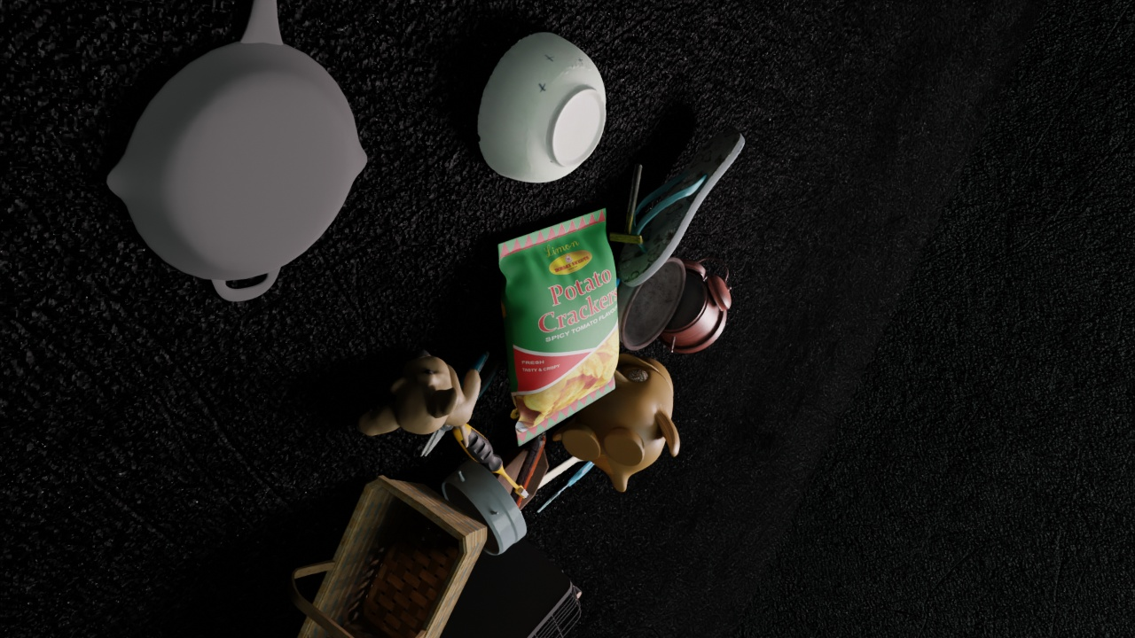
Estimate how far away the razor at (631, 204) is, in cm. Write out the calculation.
Opposite edges: (636, 164), (636, 244)
Real size parallel to the image plane ≈ 10.4 cm
Size in the image = 244 − 164 = 80 px
Focal length ≈ 810 px
Distance = focal length × real size ÷ size in the image = 810 × 10.4 ÷ 80 = 105.3 cm
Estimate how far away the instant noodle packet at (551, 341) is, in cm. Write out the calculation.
Opposite edges: (605, 210), (520, 444)
Real size parallel to the image plane ≈ 30.9 cm
Size in the image = √((605 − 520)² + (444 − 210)²) = 249 px
Distance = focal length × real size ÷ size in the image = 810 × 30.9 ÷ 249 = 100.5 cm
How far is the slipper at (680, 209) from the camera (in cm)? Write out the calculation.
Opposite edges: (727, 131), (624, 284)
Real size parallel to the image plane ≈ 25.1 cm
Size in the image = √((727 − 624)² + (284 − 131)²) = 184 px
Distance = focal length × real size ÷ size in the image = 810 × 25.1 ÷ 184 = 110.5 cm
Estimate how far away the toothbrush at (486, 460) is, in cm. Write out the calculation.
Opposite edges: (460, 425), (521, 499)
Real size parallel to the image plane ≈ 12.7 cm
Size in the image = √((521 − 460)² + (499 − 425)²) = 96 px
Distance = focal length × real size ÷ size in the image = 810 × 12.7 ÷ 96 = 107.2 cm
